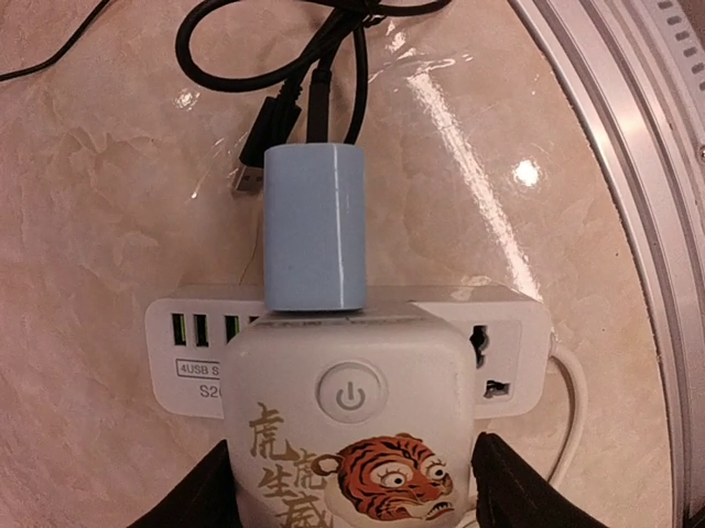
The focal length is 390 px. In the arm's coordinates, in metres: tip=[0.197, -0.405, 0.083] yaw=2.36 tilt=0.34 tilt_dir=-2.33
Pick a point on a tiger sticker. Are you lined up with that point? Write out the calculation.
Tiger sticker: at (386, 479)
Going straight down, the gripper lands at: (358, 457)
Gap right in the picture ~ 0.006 m
Gap up in the picture ~ 0.008 m, after correcting for the viewing angle (in raw pixels, the point is below the landing spot)
Picture right, in the arm's axes = (cos(yaw), sin(yaw)) = (cos(2.36), sin(2.36)) = (-0.710, 0.704)
Picture up, in the arm's axes = (-sin(yaw), cos(yaw)) = (-0.704, -0.710)
Move = gap right * picture right + gap up * picture up = 0.006 * (-0.710, 0.704) + 0.008 * (-0.704, -0.710) = (-0.010, -0.001) m
Goal = tip + move = (0.197, -0.405) + (-0.010, -0.001) = (0.187, -0.406) m
Distance to move = sqrt((-0.010)**2 + (-0.001)**2) = 0.010 m
Lined up (within 0.02 m)? 0.010 < 0.02, so yes
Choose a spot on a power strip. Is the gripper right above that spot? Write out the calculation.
Power strip: at (192, 325)
Going straight down, the gripper lands at: (358, 457)
Gap right in the picture ~ -0.060 m
Gap up in the picture ~ 0.025 m
Picture right, in the arm's axes = (cos(yaw), sin(yaw)) = (cos(2.36), sin(2.36)) = (-0.710, 0.704)
Picture up, in the arm's axes = (-sin(yaw), cos(yaw)) = (-0.704, -0.710)
Move = gap right * picture right + gap up * picture up = -0.060 * (-0.710, 0.704) + 0.025 * (-0.704, -0.710) = (0.025, -0.060) m
Goal = tip + move = (0.197, -0.405) + (0.025, -0.060) = (0.222, -0.465) m
Distance to move = sqrt(0.025**2 + (-0.060)**2) = 0.065 m
Lined up (within 0.02 m)? 0.065 >= 0.02, so no
